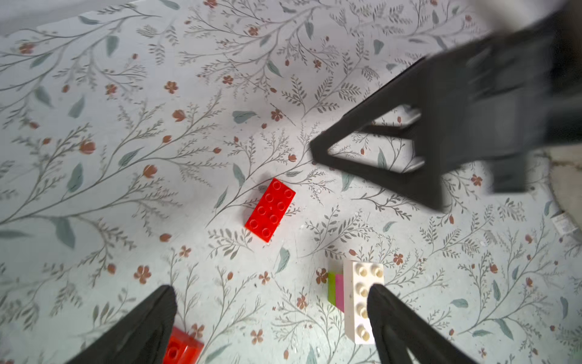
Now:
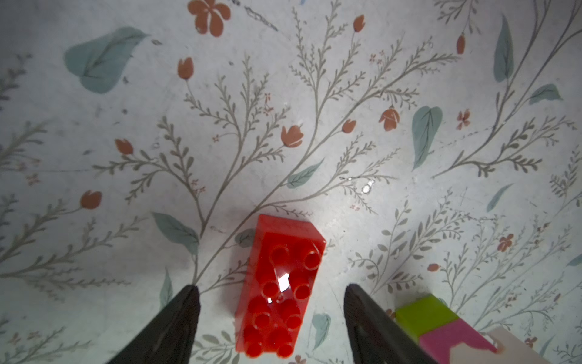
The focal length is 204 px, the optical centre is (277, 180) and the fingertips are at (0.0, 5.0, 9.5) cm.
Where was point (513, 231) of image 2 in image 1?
[402, 253]
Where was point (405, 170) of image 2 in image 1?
[338, 190]
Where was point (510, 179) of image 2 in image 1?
[394, 218]
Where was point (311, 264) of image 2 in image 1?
[289, 202]
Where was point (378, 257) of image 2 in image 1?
[321, 229]
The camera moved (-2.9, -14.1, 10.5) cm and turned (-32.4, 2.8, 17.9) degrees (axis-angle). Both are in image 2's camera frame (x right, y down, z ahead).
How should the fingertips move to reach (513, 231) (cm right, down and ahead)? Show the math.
Same point in image 1: (402, 253)
Lens distortion: small
With the camera's turn undone = (402, 253) rotated by (32.4, -2.8, -17.9) degrees = (388, 95)
Shift in y = 95 - 231 = -136 px
Pixels from centre = 95 - 180 = -85 px
Depth = (focal length · move down - pixels from centre · move ahead) / shift = (204 · (-14.1) - (-85) · 10.5) / (-136) = (-2876.4 - (-892.5)) / (-136) = -1983.9 / (-136) = 14.6 cm
Right of the camera ≈ 16.9 cm
Down from the camera ≈ 3.4 cm
Offset = (right, down, depth) - fingertips = (16.9, 3.4, 14.6) - (0.0, 5.0, 9.5) = (16.9, -1.6, 5.1) cm
Would the fingertips close on that exact spot? no
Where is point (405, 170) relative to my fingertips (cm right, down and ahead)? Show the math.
Same point in image 1: (338, 190)
Lens distortion: small
With the camera's turn undone = (338, 190) rotated by (32.4, -2.8, -17.9) degrees = (317, 44)
Shift in y = 44 - 170 = -126 px
Pixels from centre = 44 - 180 = -136 px
Depth = (focal length · move down - pixels from centre · move ahead) / shift = (204 · (-14.1) - (-136) · 10.5) / (-126) = (-2876.4 - (-1428)) / (-126) = -1448.4 / (-126) = 11.5 cm
Right of the camera = (x - centre x) · depth / focal length = (405 - 277) · 11.5 / 204 = 7.2 cm
Down from the camera = (y - centre y) · depth / focal length = (170 - 180) · 11.5 / 204 = -0.6 cm
Offset = (right, down, depth) - fingertips = (7.2, -0.6, 11.5) - (0.0, 5.0, 9.5) = (7.2, -5.6, 2.0) cm
Would the fingertips close on that exact spot? no
